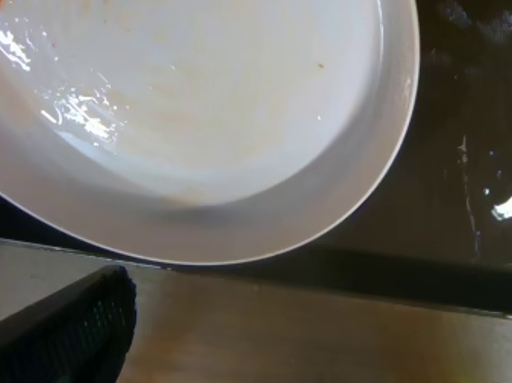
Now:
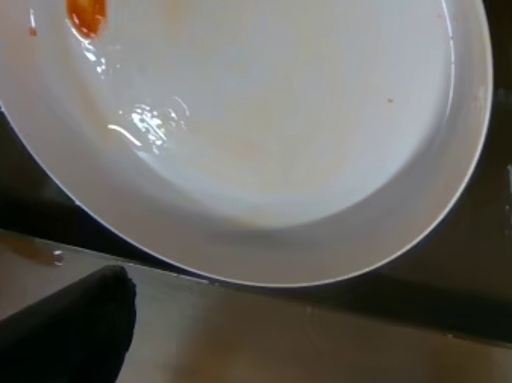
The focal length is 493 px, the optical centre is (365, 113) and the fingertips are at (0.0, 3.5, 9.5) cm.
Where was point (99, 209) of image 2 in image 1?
[19, 196]
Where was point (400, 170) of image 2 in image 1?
[336, 137]
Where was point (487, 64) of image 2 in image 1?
[412, 21]
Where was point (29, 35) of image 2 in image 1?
out of view
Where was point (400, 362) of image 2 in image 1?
[353, 333]
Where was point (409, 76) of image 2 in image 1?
[338, 39]
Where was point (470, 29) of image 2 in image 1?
out of view
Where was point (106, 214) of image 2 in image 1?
[30, 201]
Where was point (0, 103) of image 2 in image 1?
out of view
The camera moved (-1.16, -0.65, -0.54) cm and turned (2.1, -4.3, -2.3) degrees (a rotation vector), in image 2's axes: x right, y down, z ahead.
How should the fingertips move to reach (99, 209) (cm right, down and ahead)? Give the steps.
Same point in image 1: (19, 196)
Lens distortion: small
With the camera's turn undone = (19, 196) rotated by (-2.1, 4.3, 2.3) degrees = (66, 198)
Parallax in x = 66 - 99 = -33 px
Pixels from centre = 66 - 365 = -299 px
Depth = (focal length * move right - pixels from centre * move ahead) / parallax = (493 * (-1.16) - (-299) * (-0.54)) / (-33) = (-571.88 - 161.46) / (-33) = -733.34 / (-33) = 22.2 cm
Right of the camera = (x - centre x) * depth / focal length = (99 - 365) * 22.2 / 493 = -12.0 cm
Down from the camera = (y - centre y) * depth / focal length = (209 - 113) * 22.2 / 493 = 4.3 cm
From the fingertips = (right, down, depth) - fingertips = (-12.0, 4.3, 22.2) - (0.0, 3.5, 9.5) = (-12.0, 0.8, 12.7) cm
Is that point where the fingertips would close? no
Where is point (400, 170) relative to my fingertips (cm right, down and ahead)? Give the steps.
Same point in image 1: (336, 137)
Lens distortion: small
With the camera's turn undone = (336, 137) rotated by (-2.1, 4.3, 2.3) degrees = (372, 155)
Parallax in x = 372 - 400 = -28 px
Pixels from centre = 372 - 365 = 7 px
Depth = (focal length * move right - pixels from centre * move ahead) / parallax = (493 * (-1.16) - 7 * (-0.54)) / (-28) = (-571.88 - (-3.78)) / (-28) = -568.1 / (-28) = 20.3 cm
Right of the camera = (x - centre x) * depth / focal length = (400 - 365) * 20.3 / 493 = 1.4 cm
Down from the camera = (y - centre y) * depth / focal length = (170 - 113) * 20.3 / 493 = 2.3 cm
From the fingertips = (right, down, depth) - fingertips = (1.4, 2.3, 20.3) - (0.0, 3.5, 9.5) = (1.4, -1.2, 10.8) cm
Is that point where the fingertips would close? no
